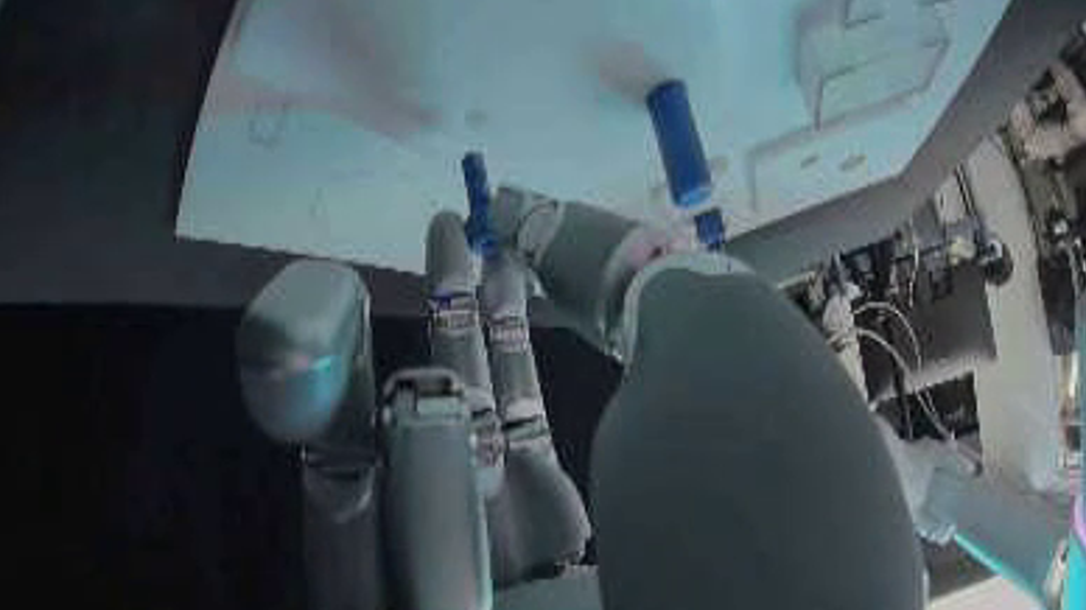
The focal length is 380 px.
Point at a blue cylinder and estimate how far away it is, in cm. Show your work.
Position in the image: (675, 130)
Endpoints: (663, 82), (695, 204)
Apparent span = √((695 − 663)² + (204 − 82)²) = 126 px
Real span ≈ 4.1 cm
Distance = focal length × real span / apparent span = 380 × 4.1 / 126 = 12.4 cm
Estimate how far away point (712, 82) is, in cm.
14.3
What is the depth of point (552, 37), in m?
0.104
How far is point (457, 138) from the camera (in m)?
0.135
